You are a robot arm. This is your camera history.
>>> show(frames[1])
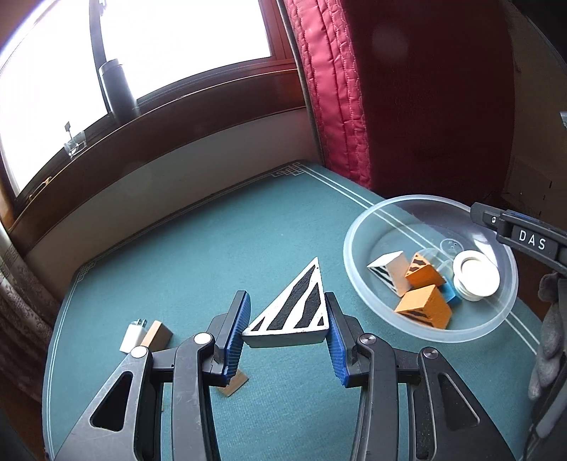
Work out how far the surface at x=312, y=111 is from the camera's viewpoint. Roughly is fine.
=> 43 cm.
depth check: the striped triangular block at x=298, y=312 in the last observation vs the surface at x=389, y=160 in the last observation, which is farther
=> The surface at x=389, y=160 in the last observation.
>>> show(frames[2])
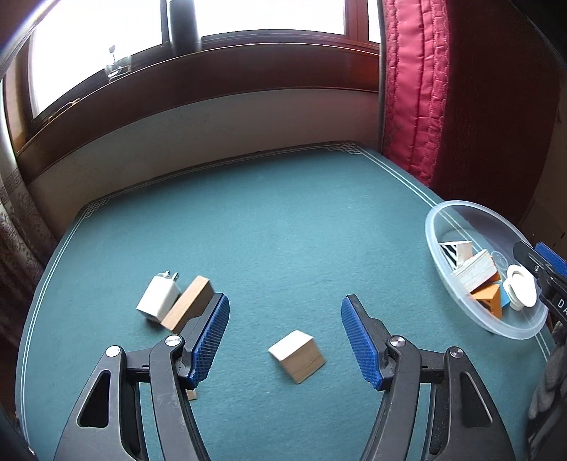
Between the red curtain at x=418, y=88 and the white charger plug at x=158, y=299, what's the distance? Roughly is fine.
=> 50 cm.
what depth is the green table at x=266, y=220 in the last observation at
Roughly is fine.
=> 29 cm.
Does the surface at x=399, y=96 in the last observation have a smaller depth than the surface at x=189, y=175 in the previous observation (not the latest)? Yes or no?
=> Yes.
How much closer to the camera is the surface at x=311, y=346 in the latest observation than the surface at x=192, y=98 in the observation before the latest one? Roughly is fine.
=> 23 cm.
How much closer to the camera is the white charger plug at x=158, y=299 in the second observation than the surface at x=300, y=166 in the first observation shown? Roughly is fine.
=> 36 cm.
